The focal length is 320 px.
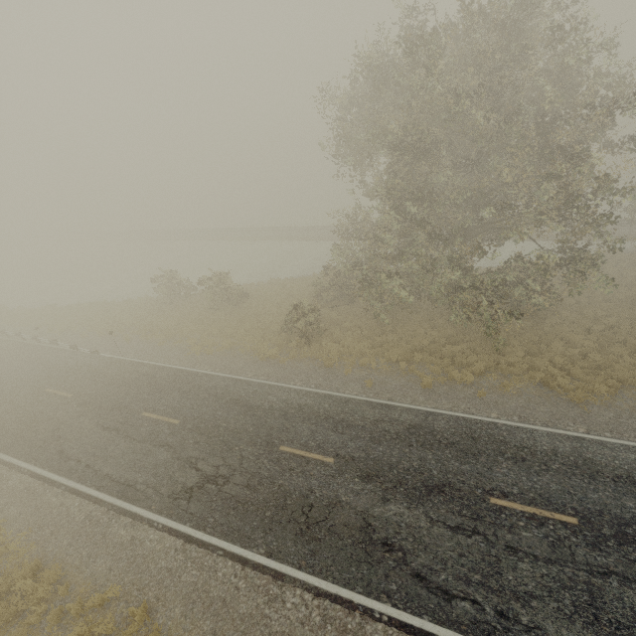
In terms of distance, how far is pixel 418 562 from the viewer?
8727 mm

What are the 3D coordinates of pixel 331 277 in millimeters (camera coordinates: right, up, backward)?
(933, 2798, -22109)

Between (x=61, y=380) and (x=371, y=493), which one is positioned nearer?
(x=371, y=493)

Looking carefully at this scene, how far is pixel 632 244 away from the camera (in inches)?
1137

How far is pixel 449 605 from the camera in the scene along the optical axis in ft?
25.9

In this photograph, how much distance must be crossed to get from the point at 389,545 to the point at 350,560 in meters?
1.20

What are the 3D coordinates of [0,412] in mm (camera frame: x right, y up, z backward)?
(-16490, -4929, -16516)

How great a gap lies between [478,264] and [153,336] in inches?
1091

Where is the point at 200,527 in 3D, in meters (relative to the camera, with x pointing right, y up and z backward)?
(-3.81, -6.77, -10.30)

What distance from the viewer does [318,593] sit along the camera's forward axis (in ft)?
27.9

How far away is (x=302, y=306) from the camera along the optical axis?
19.7 meters

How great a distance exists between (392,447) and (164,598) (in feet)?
27.2

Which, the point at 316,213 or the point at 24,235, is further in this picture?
the point at 24,235

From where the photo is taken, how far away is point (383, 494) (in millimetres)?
10477

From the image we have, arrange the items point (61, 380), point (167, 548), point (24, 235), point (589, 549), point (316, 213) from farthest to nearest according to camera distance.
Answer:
point (24, 235)
point (316, 213)
point (61, 380)
point (167, 548)
point (589, 549)

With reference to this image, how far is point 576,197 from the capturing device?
1254 cm

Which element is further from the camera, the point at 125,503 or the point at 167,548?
the point at 125,503

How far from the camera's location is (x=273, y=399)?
1515cm

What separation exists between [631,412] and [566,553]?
7466mm

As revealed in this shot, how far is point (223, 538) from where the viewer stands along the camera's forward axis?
9922 millimetres

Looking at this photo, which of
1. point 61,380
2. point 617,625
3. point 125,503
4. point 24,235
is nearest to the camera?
point 617,625
